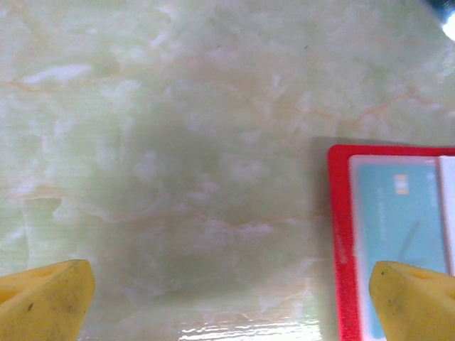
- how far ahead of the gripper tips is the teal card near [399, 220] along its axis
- 5cm.
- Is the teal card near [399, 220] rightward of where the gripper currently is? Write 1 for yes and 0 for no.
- 1
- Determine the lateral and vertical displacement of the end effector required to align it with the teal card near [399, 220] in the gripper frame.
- 9cm right, 2cm down.
